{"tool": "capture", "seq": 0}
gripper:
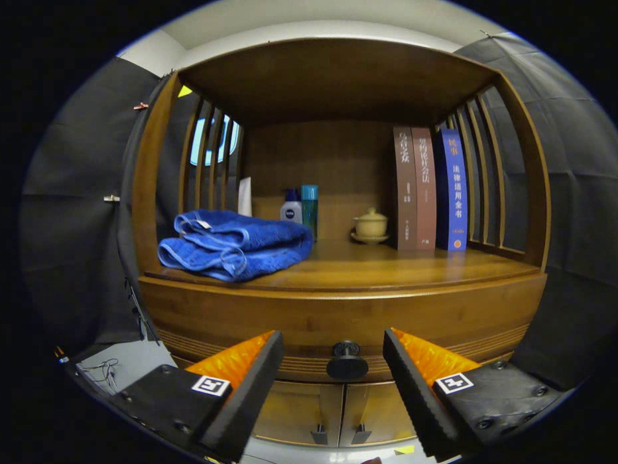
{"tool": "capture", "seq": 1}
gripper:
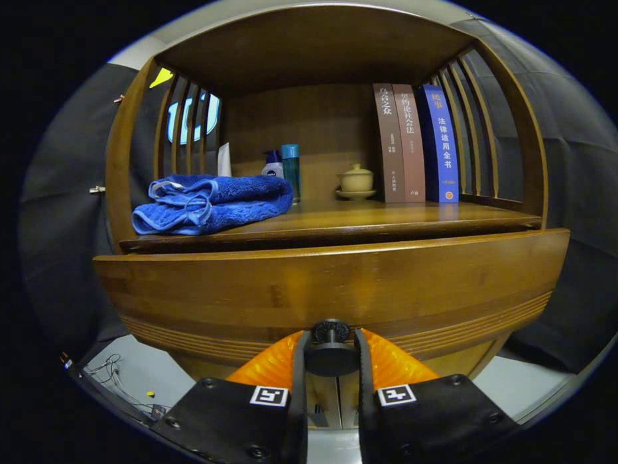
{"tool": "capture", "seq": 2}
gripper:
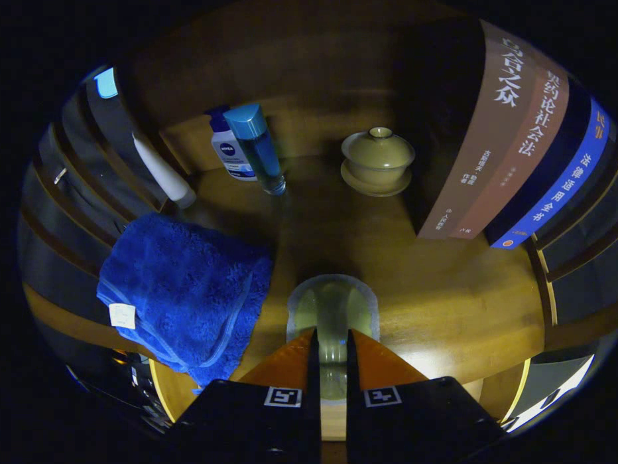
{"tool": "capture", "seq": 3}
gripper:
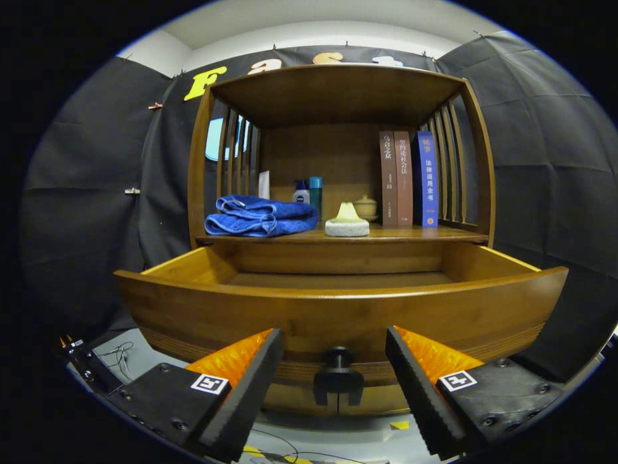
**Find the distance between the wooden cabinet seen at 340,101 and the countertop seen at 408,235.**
427 millimetres.

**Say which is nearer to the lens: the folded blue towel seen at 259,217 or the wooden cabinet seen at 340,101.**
The folded blue towel.

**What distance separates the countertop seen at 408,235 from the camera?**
322 millimetres.

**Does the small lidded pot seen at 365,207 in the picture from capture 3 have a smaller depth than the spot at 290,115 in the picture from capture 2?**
No.

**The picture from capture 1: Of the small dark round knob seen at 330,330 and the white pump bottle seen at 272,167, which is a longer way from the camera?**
The white pump bottle.

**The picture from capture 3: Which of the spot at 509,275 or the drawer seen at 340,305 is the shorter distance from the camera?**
The drawer seen at 340,305.

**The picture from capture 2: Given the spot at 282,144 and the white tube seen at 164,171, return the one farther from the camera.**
The spot at 282,144.

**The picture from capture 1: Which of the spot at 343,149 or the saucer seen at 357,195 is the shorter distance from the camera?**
The saucer seen at 357,195.

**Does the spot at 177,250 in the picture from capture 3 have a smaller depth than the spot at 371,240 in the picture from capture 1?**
No.

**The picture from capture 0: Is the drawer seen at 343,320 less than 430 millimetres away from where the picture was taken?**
Yes.

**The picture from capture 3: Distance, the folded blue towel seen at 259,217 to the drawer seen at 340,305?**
263 millimetres.

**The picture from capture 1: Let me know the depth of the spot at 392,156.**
323 millimetres.

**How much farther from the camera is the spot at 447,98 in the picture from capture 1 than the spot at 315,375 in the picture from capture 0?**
111 millimetres.

